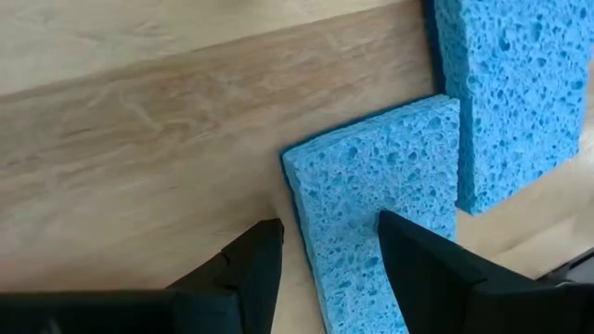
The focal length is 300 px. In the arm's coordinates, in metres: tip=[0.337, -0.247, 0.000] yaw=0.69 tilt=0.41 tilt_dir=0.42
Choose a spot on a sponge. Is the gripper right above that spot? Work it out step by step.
Sponge: at (376, 166)
Going straight down, the gripper lands at: (327, 222)
Offset right in the image: about 0.013 m
Offset up in the image: about 0.023 m
Image right, in the arm's axes = (cos(yaw), sin(yaw)) = (cos(0.69), sin(0.69)) = (0.771, 0.637)
Image up, in the arm's axes = (-sin(yaw), cos(yaw)) = (-0.637, 0.771)
Move = offset right * image right + offset up * image up = 0.013 * (0.771, 0.637) + 0.023 * (-0.637, 0.771) = (-0.005, 0.026) m
New position = tip + move = (0.337, -0.247) + (-0.005, 0.026) = (0.332, -0.221) m
Length of the move = sqrt((-0.005)^2 + 0.026^2) = 0.026 m
Lined up (within 0.02 m)? 0.026 >= 0.02, so no
